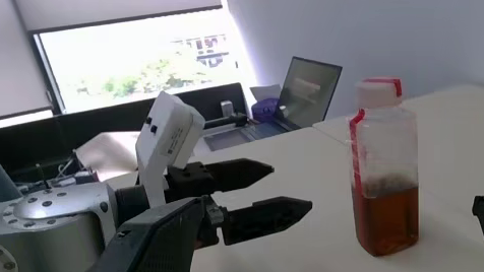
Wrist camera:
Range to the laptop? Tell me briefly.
That's 119.2cm.
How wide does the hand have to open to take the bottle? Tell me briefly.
Just about 5.8cm.
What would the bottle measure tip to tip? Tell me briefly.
Probably 15.9cm.
